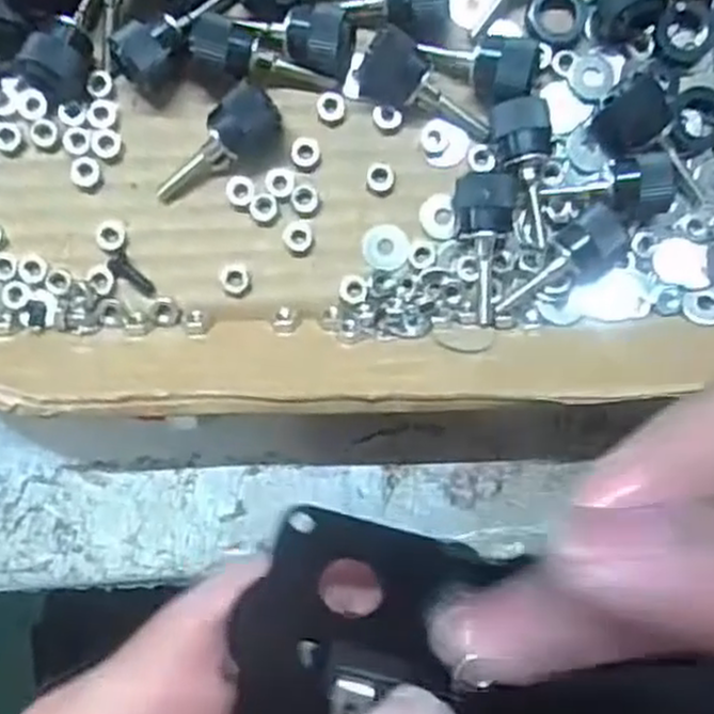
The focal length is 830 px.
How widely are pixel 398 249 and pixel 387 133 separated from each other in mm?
29

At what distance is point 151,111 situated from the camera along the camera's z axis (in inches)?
8.36

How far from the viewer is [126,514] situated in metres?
0.214

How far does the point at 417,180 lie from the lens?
0.212 metres

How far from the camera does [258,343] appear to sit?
0.673ft

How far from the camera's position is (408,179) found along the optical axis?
0.695 feet

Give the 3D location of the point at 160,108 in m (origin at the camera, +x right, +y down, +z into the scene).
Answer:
(-0.049, -0.062, 0.212)

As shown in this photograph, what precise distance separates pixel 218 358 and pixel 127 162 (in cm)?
5.5

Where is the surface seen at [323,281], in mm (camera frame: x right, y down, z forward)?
(-8, -19, 211)

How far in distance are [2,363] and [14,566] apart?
0.176 ft

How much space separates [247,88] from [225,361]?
0.212 ft

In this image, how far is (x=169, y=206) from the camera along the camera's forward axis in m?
0.211

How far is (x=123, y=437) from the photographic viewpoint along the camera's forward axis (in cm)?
21.3

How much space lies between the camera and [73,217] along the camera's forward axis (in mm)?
209

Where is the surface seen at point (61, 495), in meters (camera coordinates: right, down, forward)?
(-0.076, 0.036, 0.213)

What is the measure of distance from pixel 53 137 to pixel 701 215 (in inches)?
6.46

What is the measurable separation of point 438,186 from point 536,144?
0.086 ft

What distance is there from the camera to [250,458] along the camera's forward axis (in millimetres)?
214
